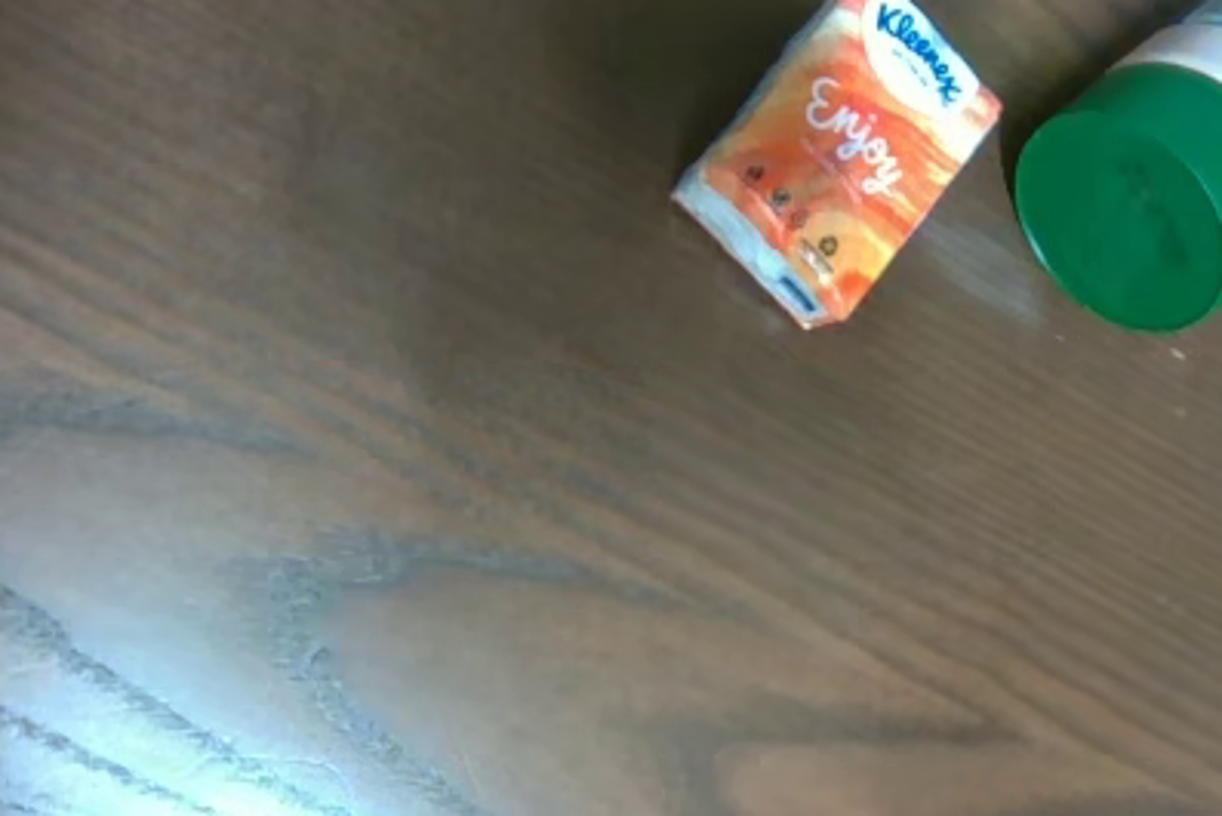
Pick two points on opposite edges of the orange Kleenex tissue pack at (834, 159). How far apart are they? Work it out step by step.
Actual span ≈ 7.5 cm
Endpoints: (749, 267), (936, 31)
Apparent span = √((936 - 749)² + (267 - 31)²) = 301 px
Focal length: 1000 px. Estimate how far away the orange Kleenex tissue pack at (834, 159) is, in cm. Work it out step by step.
Depth = focal length × actual span / apparent span = 1000 × 7.5 / 301 = 24.9 cm
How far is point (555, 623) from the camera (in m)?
0.256
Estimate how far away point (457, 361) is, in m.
0.245
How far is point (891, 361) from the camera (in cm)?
28.0
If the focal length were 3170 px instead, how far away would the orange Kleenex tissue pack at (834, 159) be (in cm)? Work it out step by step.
Depth = focal length × actual span / apparent span = 3170 × 7.5 / 301 = 79.0 cm
